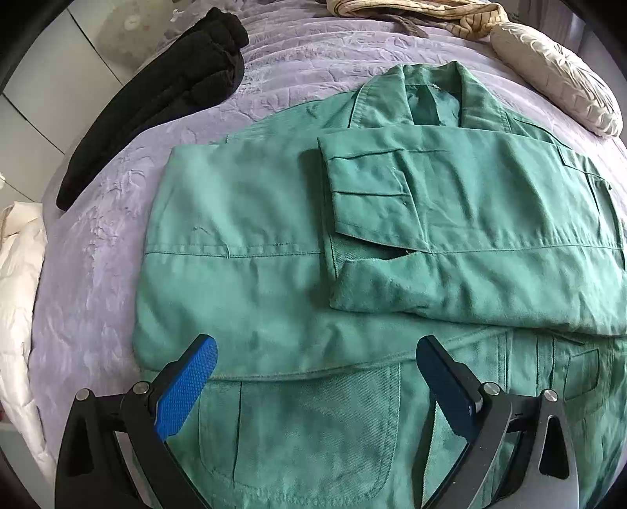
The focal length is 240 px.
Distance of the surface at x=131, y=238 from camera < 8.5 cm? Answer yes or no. No
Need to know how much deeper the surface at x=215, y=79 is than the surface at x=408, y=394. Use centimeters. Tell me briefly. Approximately 10.4 cm.
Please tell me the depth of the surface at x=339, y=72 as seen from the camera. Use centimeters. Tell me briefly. The surface at x=339, y=72 sits about 22.5 cm away.
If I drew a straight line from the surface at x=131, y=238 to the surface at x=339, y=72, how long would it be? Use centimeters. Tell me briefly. Straight line: 29.9 cm.
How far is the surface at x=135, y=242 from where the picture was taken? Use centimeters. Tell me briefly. 18.4 cm, roughly.
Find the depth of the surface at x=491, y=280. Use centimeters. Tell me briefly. Maybe 13.1 cm.
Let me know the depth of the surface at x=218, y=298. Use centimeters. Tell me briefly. 15.0 cm or so.
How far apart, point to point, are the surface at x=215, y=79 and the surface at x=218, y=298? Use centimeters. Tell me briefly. About 28.1 cm.
